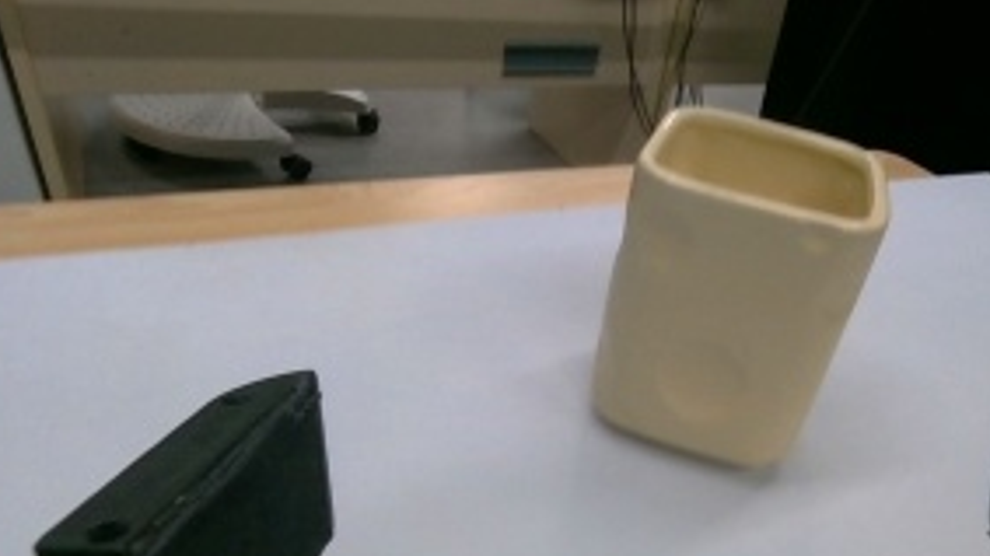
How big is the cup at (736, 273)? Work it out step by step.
True span ≈ 12.9 cm
Edge pixels: (683, 448), (782, 127)
Span in pixels = sqrt((782 - 683)^2 + (448 - 127)^2) = 336 px
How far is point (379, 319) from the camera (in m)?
0.342
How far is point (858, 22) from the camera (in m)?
1.354
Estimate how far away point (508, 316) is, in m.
0.359
